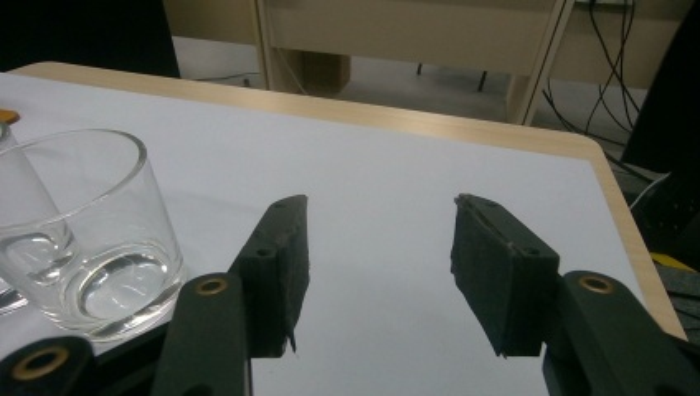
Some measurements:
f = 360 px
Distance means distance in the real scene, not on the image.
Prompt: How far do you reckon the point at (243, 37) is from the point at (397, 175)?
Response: approx. 5.5 ft

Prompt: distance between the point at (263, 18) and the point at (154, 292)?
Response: approx. 5.5 ft

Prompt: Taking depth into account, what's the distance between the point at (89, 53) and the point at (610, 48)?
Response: approx. 5.9 ft

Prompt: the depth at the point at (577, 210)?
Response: approx. 0.9 ft

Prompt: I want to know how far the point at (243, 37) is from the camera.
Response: approx. 5.6 ft

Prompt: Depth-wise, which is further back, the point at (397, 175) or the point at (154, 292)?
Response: the point at (397, 175)

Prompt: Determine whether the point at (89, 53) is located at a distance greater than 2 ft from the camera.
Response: yes

